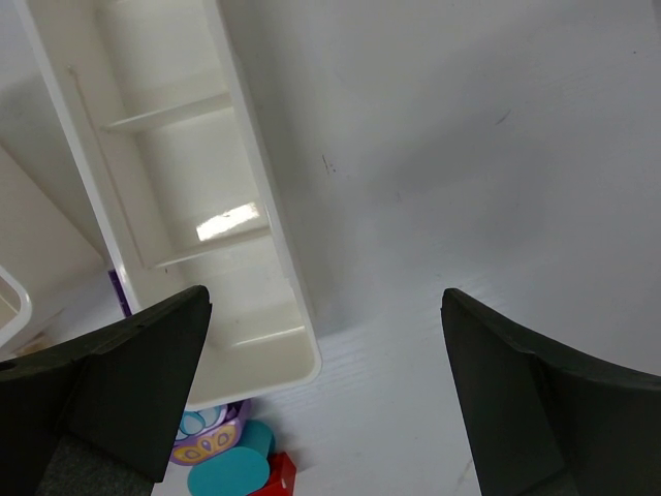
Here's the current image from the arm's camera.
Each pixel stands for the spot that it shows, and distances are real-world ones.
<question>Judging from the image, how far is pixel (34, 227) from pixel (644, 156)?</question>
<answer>About 397 mm</answer>
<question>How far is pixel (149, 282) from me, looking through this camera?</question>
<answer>About 245 mm</answer>
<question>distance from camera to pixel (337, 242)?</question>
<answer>About 287 mm</answer>
